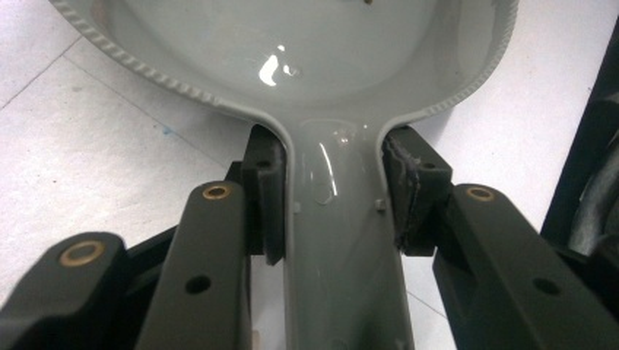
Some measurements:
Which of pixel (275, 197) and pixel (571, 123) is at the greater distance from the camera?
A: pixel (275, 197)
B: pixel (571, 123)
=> B
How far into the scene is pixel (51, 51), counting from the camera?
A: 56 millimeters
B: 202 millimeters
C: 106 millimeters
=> C
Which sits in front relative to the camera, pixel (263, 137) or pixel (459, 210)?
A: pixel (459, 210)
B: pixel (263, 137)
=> A
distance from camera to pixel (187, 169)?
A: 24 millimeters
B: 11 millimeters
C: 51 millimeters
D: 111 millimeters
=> D
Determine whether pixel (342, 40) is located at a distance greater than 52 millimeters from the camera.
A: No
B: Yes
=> B
